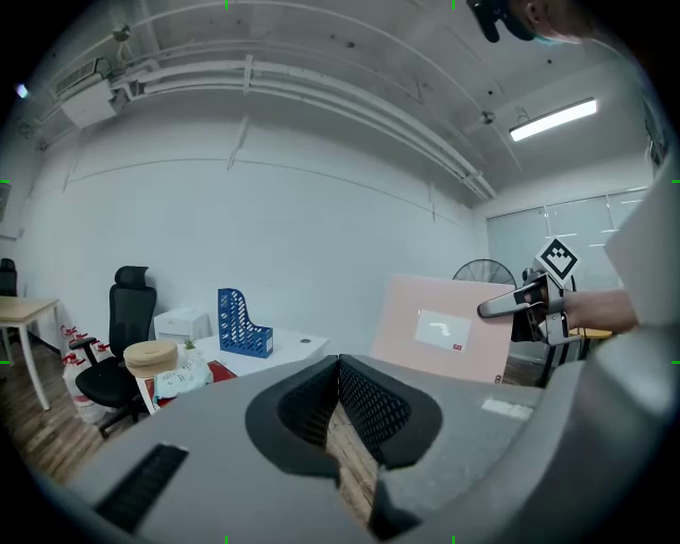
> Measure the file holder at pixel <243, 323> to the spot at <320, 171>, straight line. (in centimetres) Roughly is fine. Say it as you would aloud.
one hundred forty-eight centimetres
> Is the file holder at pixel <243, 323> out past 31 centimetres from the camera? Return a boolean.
true
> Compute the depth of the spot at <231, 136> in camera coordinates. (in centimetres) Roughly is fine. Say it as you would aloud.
one hundred ten centimetres
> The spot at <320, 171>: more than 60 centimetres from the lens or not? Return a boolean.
true
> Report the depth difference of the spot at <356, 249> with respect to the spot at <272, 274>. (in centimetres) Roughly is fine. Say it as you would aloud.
thirty centimetres
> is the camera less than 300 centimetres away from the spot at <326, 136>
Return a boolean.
true
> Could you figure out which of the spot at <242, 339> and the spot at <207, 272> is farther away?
the spot at <207, 272>
